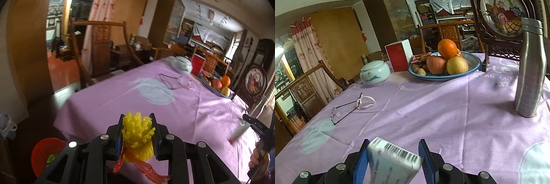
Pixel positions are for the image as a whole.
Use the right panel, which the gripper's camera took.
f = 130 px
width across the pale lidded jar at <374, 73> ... 137 mm
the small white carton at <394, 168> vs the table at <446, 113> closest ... the small white carton
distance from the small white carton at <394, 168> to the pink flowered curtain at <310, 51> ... 2023 mm
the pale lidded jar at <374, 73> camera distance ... 515 mm
